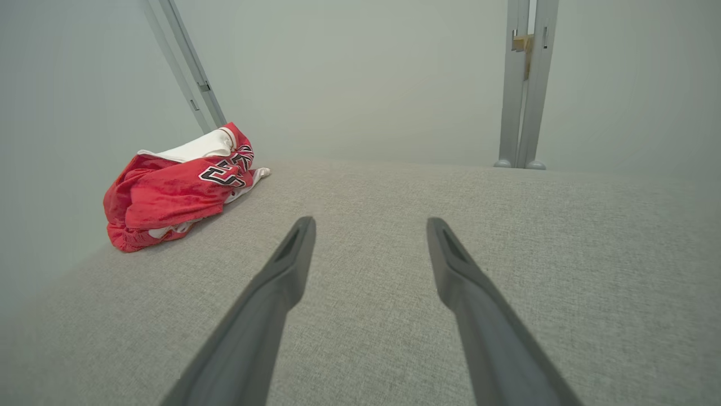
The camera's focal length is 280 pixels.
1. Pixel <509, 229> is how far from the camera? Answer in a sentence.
Pixel <509, 229> sits 253 mm from the camera.
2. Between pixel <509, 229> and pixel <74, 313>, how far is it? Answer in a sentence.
distance from pixel <74, 313> to pixel <509, 229> is roughly 469 mm
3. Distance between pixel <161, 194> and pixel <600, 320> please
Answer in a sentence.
Going straight from pixel <161, 194> to pixel <600, 320> covers 457 mm.
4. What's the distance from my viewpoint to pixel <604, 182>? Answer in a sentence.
The range from the camera to pixel <604, 182> is 298 mm.
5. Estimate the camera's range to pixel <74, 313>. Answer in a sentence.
Pixel <74, 313> has a depth from the camera of 296 mm.
